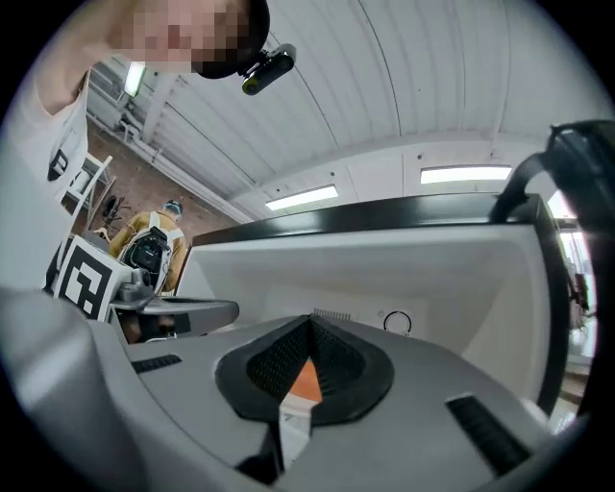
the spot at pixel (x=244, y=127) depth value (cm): 145
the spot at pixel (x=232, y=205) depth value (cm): 286
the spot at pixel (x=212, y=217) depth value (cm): 266
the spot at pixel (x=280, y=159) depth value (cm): 191
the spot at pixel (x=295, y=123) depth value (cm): 139
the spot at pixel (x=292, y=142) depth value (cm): 163
